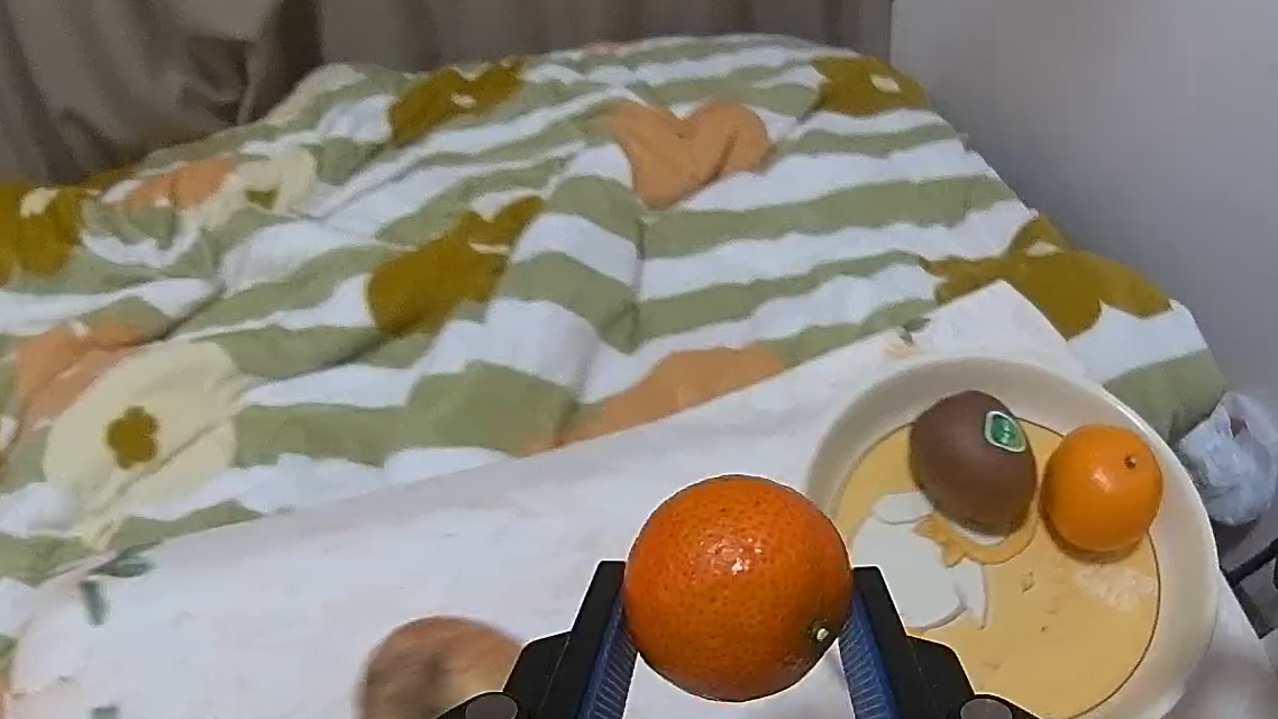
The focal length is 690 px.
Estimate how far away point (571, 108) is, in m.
0.895
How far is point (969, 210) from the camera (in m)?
0.775
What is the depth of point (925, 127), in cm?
89.0
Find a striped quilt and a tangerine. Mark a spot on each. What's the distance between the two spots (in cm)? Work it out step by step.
Striped quilt: at (393, 279), depth ≈ 62.9 cm
Tangerine: at (736, 589), depth ≈ 9.7 cm
Difference in the image plane ≈ 38.3 cm
Depth difference = 62.9 − 9.7 = 53.2 cm
Distance = √(difference in the image plane² + depth difference²) = √(38.3² + 53.2²) = 65.6 cm
